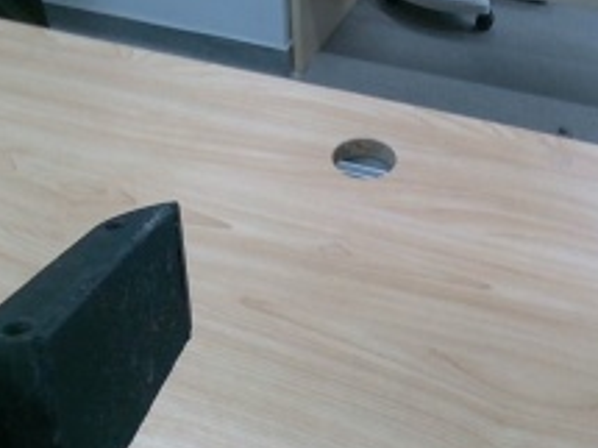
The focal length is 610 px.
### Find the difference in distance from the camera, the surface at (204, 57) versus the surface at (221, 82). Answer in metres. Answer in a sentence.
The surface at (204, 57) sits 1.135 m further back.

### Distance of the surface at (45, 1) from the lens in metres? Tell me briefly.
Roughly 1.793 m from the viewpoint.

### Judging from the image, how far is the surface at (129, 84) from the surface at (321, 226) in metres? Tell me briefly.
Straight line: 0.244 m.

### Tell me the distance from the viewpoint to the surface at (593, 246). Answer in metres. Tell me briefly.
Around 0.388 m.

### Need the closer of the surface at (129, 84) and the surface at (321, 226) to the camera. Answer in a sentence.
The surface at (321, 226) is in front.

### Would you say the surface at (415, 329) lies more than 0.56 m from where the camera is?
no

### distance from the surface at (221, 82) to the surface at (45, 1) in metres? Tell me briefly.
Around 1.489 m, point to point.

